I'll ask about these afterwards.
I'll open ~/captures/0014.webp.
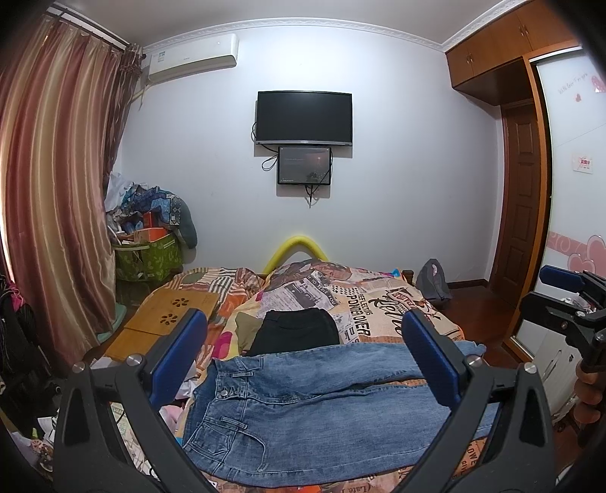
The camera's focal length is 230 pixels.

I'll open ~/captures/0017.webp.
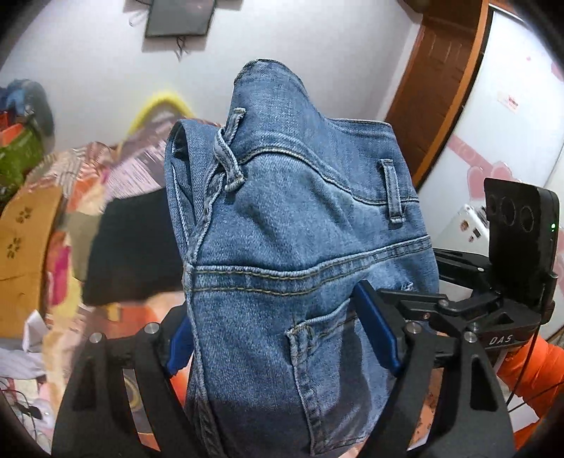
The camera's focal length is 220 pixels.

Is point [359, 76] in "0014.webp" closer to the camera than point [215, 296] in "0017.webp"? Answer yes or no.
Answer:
No.
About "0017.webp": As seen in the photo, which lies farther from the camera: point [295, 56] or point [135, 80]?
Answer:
Point [295, 56].
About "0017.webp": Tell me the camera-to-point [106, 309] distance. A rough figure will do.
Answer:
24 cm.
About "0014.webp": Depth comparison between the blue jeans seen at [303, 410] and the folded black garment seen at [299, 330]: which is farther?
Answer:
The folded black garment.
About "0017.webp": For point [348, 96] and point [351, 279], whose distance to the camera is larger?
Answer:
Point [348, 96].
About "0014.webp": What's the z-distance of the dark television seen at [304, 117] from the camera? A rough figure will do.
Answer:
158 cm.
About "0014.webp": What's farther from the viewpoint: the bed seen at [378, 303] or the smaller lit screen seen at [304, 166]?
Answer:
The smaller lit screen.
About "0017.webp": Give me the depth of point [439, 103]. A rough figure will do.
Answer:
134 cm.
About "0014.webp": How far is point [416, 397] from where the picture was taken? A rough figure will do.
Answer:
35 cm.
